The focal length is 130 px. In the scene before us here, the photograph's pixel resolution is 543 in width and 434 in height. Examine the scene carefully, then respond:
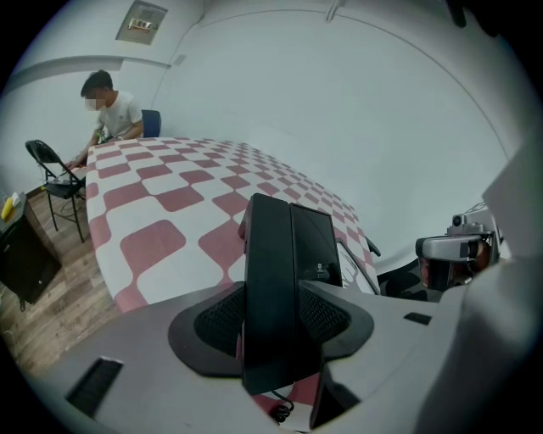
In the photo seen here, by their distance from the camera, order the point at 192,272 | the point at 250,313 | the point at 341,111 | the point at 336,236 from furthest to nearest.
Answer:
the point at 341,111 > the point at 336,236 > the point at 192,272 > the point at 250,313

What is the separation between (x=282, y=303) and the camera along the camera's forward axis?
10.2 centimetres

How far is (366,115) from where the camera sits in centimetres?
55.3

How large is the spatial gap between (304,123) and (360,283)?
3.113 feet

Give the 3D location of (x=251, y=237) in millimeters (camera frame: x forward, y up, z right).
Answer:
(116, -19, -18)

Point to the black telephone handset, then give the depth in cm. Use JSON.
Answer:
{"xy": [270, 289], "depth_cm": 10.5}

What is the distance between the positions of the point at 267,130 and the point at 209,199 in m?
0.89

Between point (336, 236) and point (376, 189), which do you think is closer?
point (336, 236)

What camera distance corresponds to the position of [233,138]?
101.8cm

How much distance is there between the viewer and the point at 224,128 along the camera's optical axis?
101.5cm

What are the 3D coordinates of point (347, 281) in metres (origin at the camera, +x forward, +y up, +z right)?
(0.221, -0.131, 0.156)

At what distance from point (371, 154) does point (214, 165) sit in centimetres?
89.3

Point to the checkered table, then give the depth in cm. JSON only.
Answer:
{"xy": [170, 199], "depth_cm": 20.7}

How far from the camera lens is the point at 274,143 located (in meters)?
0.90

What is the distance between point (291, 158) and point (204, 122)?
1028 millimetres

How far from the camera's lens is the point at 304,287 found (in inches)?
3.86

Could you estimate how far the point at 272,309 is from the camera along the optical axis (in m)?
0.10

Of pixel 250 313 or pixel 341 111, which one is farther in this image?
pixel 341 111

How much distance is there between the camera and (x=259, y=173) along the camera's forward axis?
0.51m
